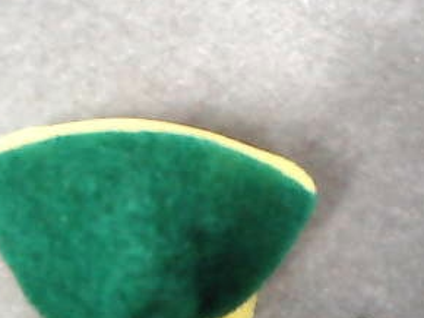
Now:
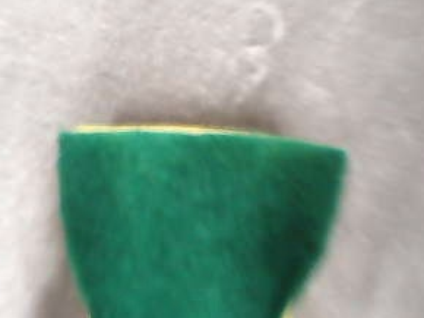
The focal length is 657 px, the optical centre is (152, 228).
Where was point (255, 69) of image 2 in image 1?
out of view
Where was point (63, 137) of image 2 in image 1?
moved
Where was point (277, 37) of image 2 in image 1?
out of view
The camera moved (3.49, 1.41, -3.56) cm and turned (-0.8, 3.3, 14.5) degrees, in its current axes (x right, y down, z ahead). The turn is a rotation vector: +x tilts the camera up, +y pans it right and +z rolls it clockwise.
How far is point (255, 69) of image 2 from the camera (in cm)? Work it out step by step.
Match in image 1: out of view, so can't triangulate
Estimated depth: about 18.4 cm
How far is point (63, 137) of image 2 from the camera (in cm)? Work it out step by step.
Match in image 1: it moved, so can't triangulate
Estimated depth: about 15.3 cm
